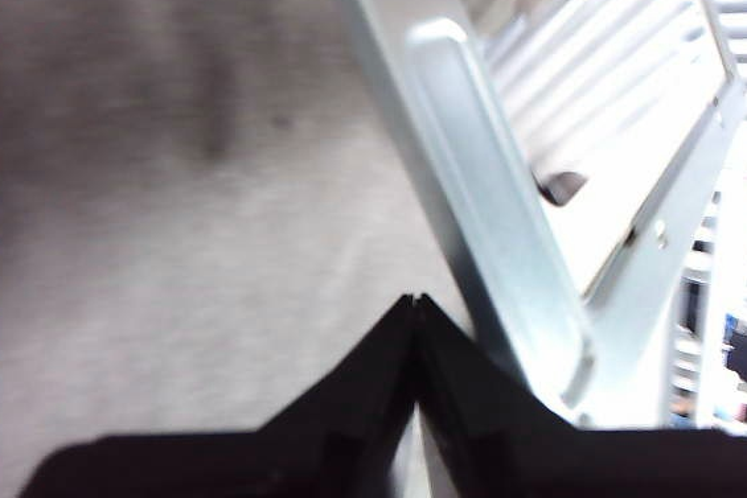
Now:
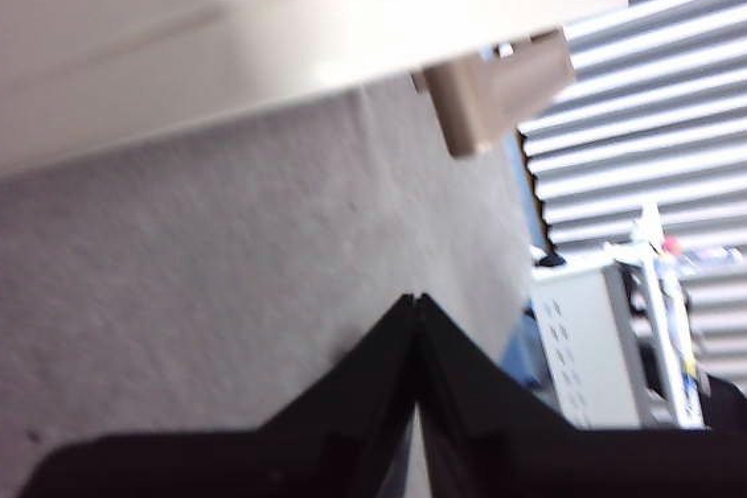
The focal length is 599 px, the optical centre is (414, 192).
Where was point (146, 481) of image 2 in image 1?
on the gripper
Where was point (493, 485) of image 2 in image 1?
on the gripper
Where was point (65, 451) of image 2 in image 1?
on the gripper
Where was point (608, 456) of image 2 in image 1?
on the gripper
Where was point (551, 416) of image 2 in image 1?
on the gripper
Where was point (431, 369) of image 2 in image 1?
on the gripper
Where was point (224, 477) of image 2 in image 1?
on the gripper
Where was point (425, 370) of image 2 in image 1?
on the gripper
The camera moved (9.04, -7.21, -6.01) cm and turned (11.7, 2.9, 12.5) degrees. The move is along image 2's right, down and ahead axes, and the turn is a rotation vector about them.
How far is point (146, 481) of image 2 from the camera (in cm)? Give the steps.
Same point in image 1: it moves with the camera, so can't triangulate
Estimated depth ≈ 5.3 cm
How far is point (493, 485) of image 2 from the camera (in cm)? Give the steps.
Same point in image 1: it moves with the camera, so can't triangulate
Estimated depth ≈ 5.9 cm
